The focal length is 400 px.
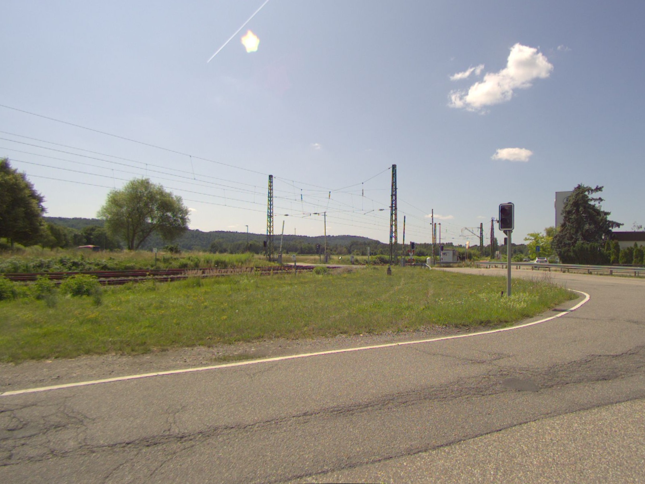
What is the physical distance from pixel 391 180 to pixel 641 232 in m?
30.7

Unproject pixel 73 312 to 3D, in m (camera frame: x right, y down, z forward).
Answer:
(-5.80, 1.58, 9.58)

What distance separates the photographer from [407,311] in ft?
30.6

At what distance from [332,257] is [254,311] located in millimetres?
55128

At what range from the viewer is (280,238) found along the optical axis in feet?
172

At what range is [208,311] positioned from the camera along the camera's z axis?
9781 millimetres

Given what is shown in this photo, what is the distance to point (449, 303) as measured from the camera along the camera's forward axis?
9.53 meters

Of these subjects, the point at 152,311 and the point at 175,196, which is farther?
the point at 175,196

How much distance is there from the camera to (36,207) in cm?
3760

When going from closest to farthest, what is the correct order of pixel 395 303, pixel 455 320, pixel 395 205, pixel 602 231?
1. pixel 455 320
2. pixel 395 303
3. pixel 395 205
4. pixel 602 231

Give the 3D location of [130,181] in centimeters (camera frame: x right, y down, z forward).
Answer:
(-2921, -890, 6228)

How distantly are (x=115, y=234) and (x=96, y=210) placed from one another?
5.80m

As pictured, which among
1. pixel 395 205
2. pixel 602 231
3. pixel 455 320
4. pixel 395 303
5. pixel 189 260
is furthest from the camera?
pixel 602 231

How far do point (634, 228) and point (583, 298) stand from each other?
44.2 m

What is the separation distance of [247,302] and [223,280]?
37.7ft

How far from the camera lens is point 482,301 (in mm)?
9468

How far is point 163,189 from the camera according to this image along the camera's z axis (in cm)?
6397

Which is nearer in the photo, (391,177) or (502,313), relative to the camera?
(502,313)

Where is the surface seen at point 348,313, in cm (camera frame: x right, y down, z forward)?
(63, 159, 922)

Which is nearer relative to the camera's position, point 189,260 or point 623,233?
point 189,260

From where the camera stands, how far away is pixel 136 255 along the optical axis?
38.3m

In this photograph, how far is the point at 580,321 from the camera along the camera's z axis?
8.25m

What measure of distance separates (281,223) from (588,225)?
123 ft
